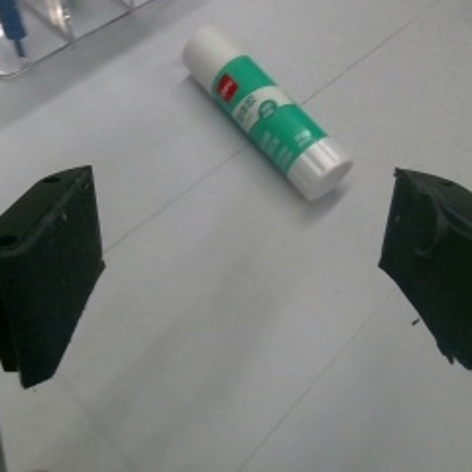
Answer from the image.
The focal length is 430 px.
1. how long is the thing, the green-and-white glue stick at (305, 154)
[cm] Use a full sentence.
The actual length of the green-and-white glue stick at (305, 154) is close to 9.7 cm.
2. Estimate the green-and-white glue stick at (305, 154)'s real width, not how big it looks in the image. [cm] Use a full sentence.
A grasp on the green-and-white glue stick at (305, 154) requires a jaw opening of about 2.3 cm.
